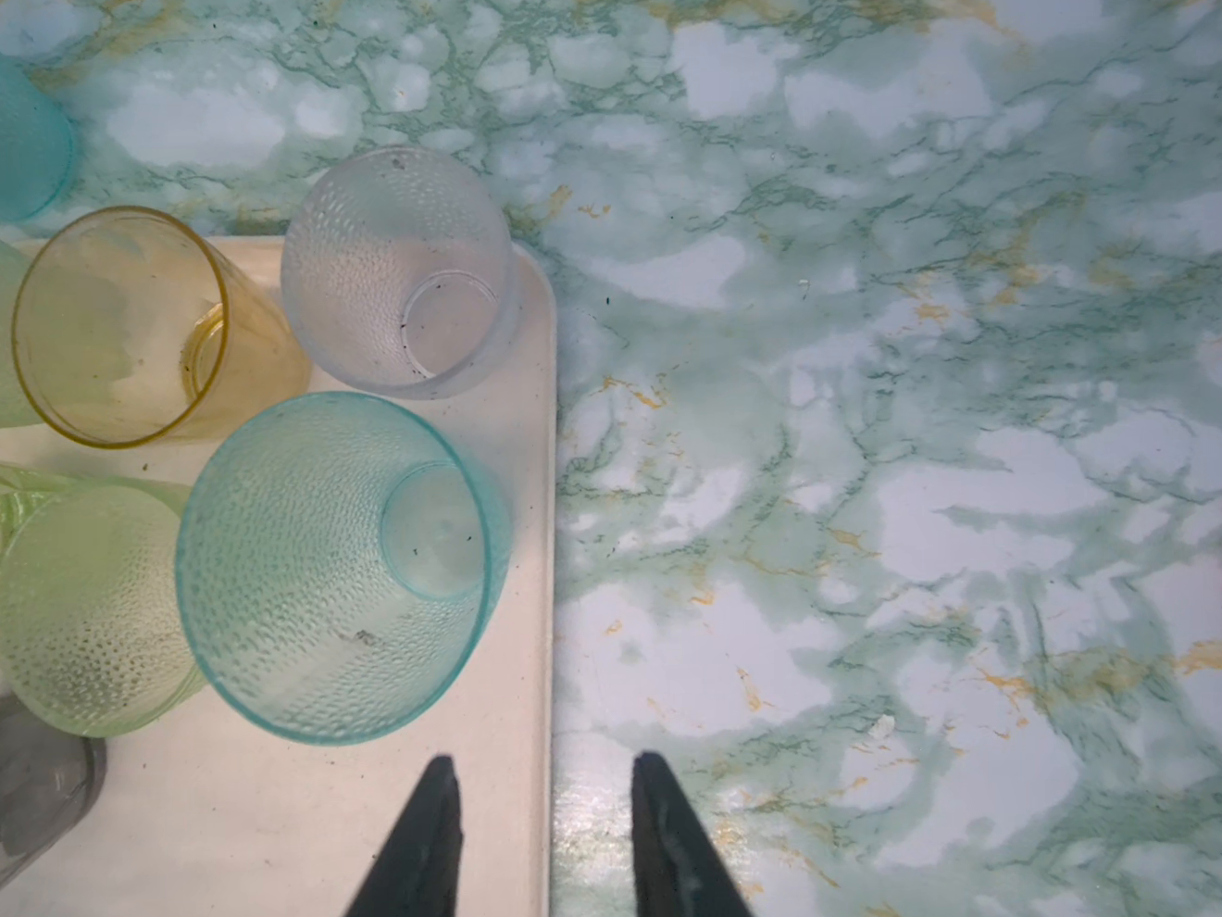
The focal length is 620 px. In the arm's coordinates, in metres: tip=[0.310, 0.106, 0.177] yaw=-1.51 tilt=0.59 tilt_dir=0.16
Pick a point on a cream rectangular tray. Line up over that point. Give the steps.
Cream rectangular tray: at (187, 898)
Going straight down, the gripper lands at: (560, 610)
Error right in the picture ≈ -0.157 m
Error up in the picture ≈ -0.112 m
Picture right, in the arm's axes = (cos(yaw), sin(yaw)) = (cos(-1.51), sin(-1.51)) = (0.061, -0.998)
Picture up, in the arm's axes = (-sin(yaw), cos(yaw)) = (0.998, 0.061)
Move = error right · picture right + error up · picture up = -0.157 · (0.061, -0.998) + (-0.112) · (0.998, 0.061) = (-0.121, 0.150) m
New position = tip + move = (0.310, 0.106) + (-0.121, 0.150) = (0.189, 0.256) m
Distance to move = √((-0.121)² + 0.150²) = 0.193 m
Lined up before moving (within 0.02 m)? 0.193 ≥ 0.02, so no
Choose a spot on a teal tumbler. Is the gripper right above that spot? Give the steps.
Teal tumbler: at (403, 516)
Going straight down, the gripper lands at: (560, 610)
Error right in the picture ≈ -0.065 m
Error up in the picture ≈ 0.037 m
Picture right, in the arm's axes = (cos(yaw), sin(yaw)) = (cos(-1.51), sin(-1.51)) = (0.061, -0.998)
Picture up, in the arm's axes = (-sin(yaw), cos(yaw)) = (0.998, 0.061)
Move = error right · picture right + error up · picture up = -0.065 · (0.061, -0.998) + 0.037 · (0.998, 0.061) = (0.033, 0.067) m
New position = tip + move = (0.310, 0.106) + (0.033, 0.067) = (0.343, 0.173) m
Distance to move = √(0.033² + 0.067²) = 0.075 m
Lined up (within 0.02 m)? 0.075 ≥ 0.02, so no
